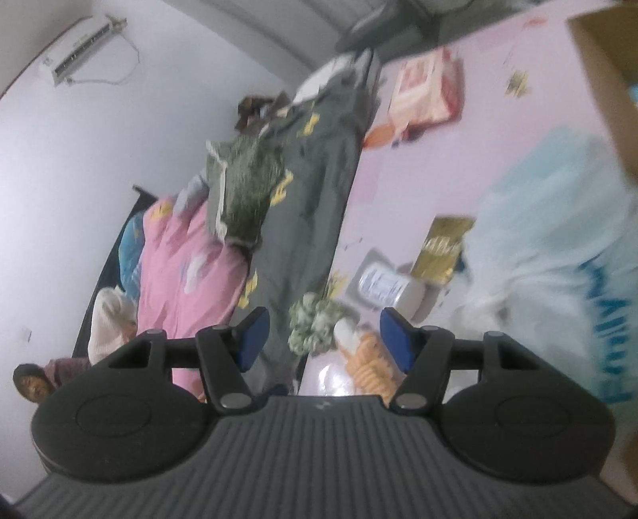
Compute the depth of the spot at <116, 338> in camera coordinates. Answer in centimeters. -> Looks like 108.1cm.
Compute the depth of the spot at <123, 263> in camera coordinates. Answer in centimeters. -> Looks like 116.0cm.
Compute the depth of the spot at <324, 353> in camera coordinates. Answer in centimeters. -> Looks like 37.0cm.
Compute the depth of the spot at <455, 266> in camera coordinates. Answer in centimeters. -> Looks like 25.7cm.
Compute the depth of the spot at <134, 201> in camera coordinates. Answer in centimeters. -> Looks like 219.1cm.
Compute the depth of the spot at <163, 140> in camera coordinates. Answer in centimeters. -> Looks like 239.7cm.
